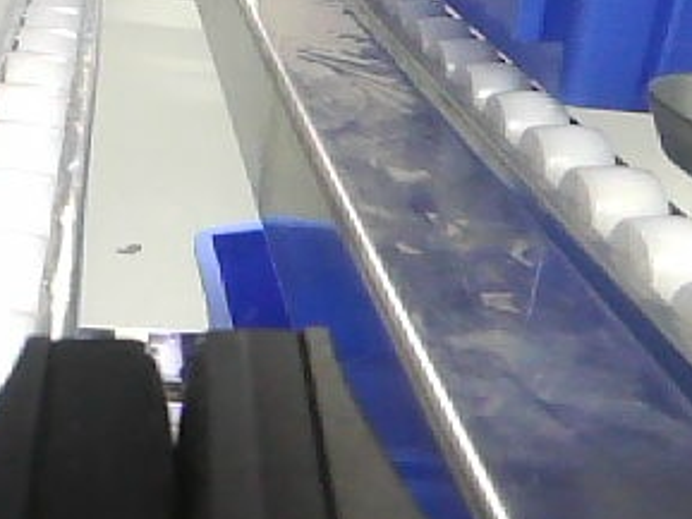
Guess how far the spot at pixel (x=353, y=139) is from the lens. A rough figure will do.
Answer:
290 mm
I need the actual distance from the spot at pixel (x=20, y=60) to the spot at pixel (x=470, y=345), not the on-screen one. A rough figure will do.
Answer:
223 mm
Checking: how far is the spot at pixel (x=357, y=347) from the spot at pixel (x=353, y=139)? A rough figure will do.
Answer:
64 mm
